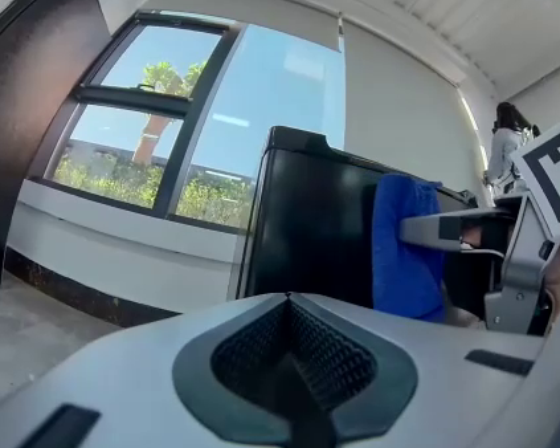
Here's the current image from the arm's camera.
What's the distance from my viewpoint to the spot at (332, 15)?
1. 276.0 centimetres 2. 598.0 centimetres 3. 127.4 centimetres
3
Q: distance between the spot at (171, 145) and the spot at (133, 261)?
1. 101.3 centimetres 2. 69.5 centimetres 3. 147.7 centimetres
2
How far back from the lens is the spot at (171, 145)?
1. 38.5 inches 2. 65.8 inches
1
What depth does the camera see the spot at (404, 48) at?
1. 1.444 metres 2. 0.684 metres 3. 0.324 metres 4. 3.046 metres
1
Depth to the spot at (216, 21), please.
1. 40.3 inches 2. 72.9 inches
1
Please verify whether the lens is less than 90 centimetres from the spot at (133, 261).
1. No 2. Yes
2
